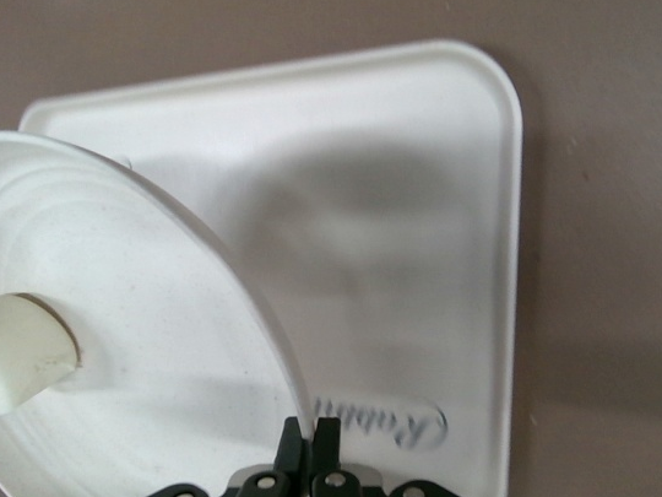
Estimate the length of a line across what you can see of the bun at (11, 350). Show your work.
Real span ~ 4.5 cm
Opposite edges: (7, 294), (16, 406)
Span in the image = sqrt((16 - 7)**2 + (406 - 294)**2) = 112 px
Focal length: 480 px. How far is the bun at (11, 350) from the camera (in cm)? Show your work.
Distance from the camera = focal length * real span / span in the image = 480 * 4.5 / 112 = 19.3 cm
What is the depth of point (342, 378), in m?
0.248
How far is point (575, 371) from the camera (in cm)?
19.8
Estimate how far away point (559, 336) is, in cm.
19.8
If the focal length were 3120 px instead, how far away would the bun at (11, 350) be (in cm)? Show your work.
Distance from the camera = focal length * real span / span in the image = 3120 * 4.5 / 112 = 125.4 cm
